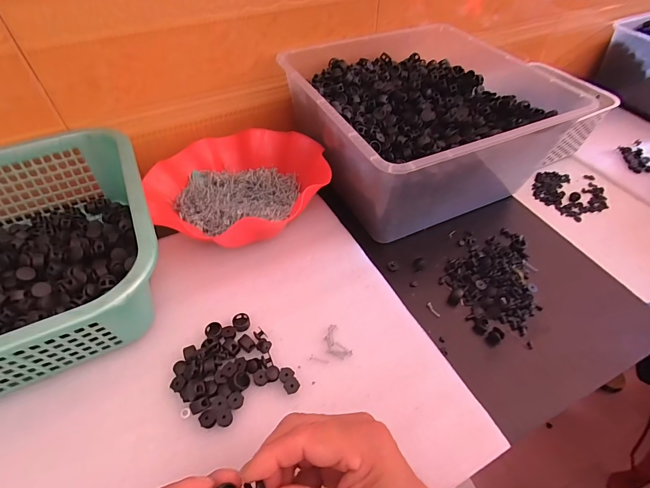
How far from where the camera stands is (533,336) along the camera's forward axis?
1.215 feet

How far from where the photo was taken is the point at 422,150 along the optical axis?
0.458m

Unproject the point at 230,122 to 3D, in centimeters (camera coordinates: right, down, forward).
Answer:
(-14.6, -18.8, 54.8)

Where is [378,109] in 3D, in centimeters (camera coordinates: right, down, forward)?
(7.4, -18.6, 49.2)

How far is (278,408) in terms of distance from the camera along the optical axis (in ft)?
1.042

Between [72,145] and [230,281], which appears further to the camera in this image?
[72,145]

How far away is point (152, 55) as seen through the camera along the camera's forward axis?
1.450ft

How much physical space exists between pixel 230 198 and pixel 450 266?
0.288m

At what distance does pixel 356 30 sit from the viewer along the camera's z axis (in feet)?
1.793

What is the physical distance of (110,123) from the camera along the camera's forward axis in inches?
18.43

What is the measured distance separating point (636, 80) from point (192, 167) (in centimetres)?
105.4

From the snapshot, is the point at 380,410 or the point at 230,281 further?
the point at 230,281

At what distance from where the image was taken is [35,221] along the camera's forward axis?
0.462 meters

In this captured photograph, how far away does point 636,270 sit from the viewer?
644 mm

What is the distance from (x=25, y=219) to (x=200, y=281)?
0.262 metres

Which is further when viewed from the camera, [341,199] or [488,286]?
[341,199]

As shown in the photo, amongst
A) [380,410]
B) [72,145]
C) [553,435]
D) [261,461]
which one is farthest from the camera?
[553,435]

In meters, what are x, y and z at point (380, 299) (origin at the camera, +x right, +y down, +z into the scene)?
(0.060, 0.060, 0.382)

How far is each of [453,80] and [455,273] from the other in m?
0.314

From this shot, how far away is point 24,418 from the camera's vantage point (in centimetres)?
31.6

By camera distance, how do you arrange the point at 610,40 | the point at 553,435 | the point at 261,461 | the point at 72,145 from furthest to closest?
the point at 553,435 → the point at 610,40 → the point at 72,145 → the point at 261,461

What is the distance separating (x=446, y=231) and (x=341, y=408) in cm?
27.1

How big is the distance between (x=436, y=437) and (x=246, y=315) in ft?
0.686
